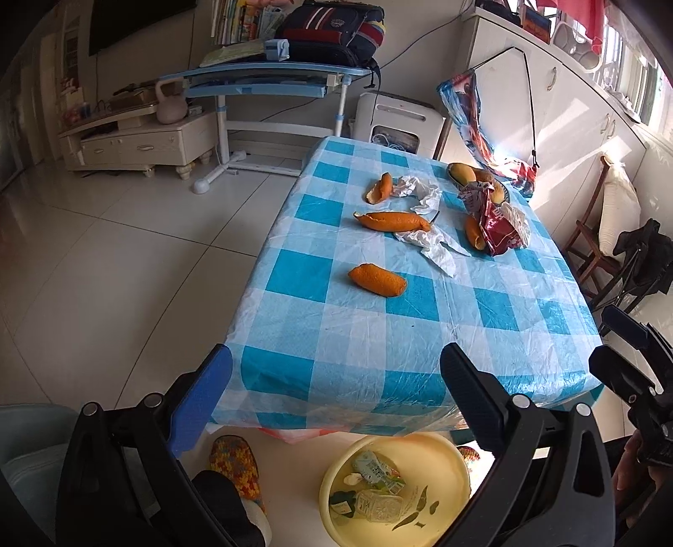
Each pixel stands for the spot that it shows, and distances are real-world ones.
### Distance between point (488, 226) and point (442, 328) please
It comes to 20.8 centimeters.

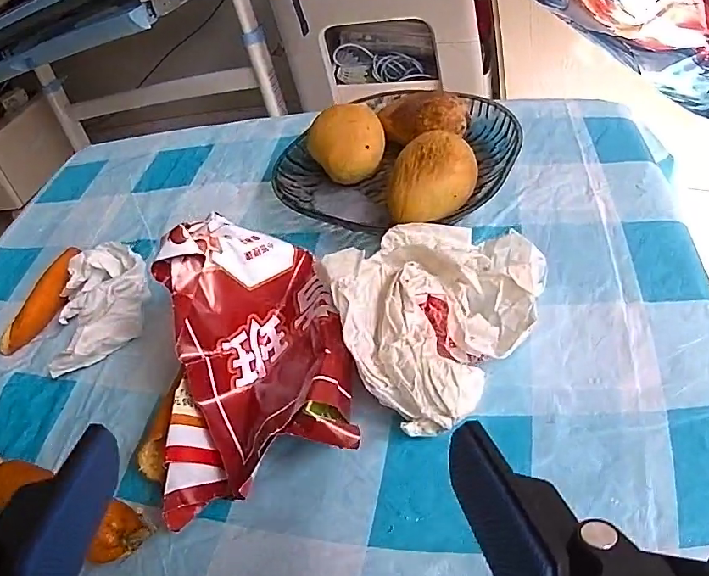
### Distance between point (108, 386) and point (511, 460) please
It comes to 18.8 centimeters.

